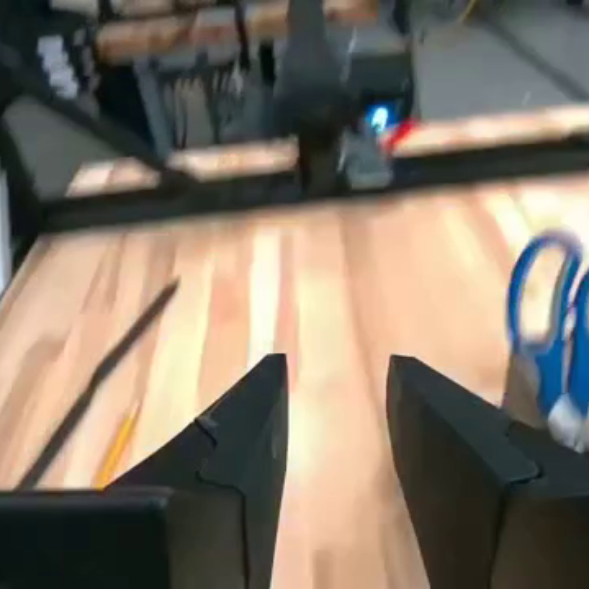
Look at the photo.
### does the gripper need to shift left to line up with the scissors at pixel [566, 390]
no

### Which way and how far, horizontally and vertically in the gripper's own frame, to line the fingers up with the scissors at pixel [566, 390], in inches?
5.5 in to the right, then 3.9 in down

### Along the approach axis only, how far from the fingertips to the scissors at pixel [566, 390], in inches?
around 6.2 in

